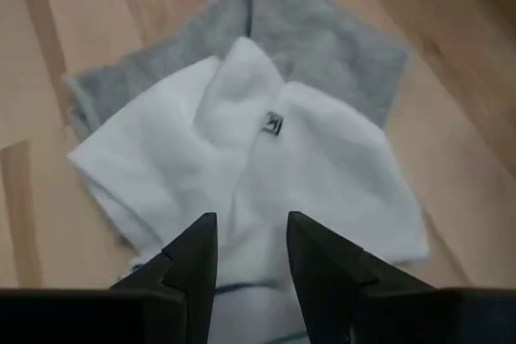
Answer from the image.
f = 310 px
<question>Distance and direction, both horizontal and vertical, from the gripper's aim to the white garment at pixel (293, 162)?</question>
<answer>Right 1.9 cm, up 1.6 cm</answer>
<question>Quick check: fingertips to the white garment at pixel (293, 162), along the approach axis, how far?</question>
<answer>2.3 cm</answer>
